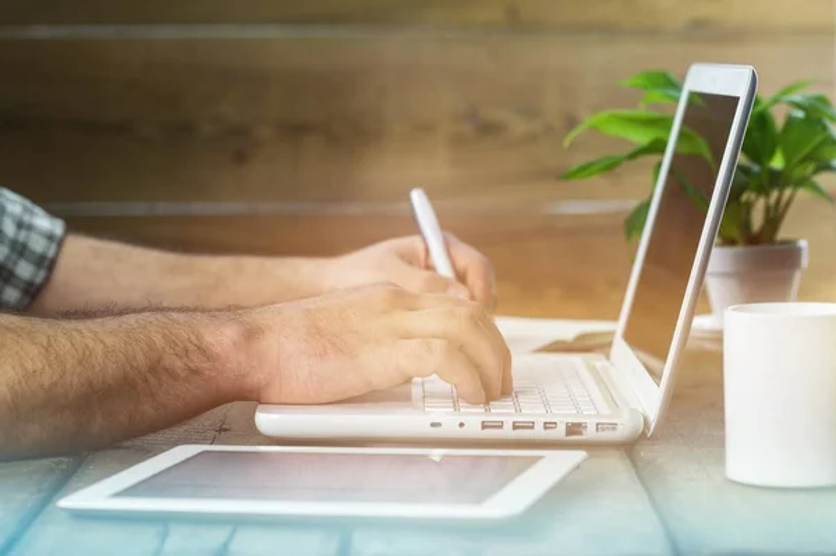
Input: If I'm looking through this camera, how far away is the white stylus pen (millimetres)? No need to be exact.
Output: About 1424 millimeters
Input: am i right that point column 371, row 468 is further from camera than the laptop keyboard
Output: No
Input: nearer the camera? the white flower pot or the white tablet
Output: The white tablet
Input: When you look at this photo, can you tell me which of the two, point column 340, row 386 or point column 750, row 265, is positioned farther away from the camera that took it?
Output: Point column 750, row 265
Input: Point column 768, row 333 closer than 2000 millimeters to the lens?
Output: Yes
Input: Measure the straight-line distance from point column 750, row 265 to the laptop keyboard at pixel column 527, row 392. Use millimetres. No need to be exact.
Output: About 301 millimeters
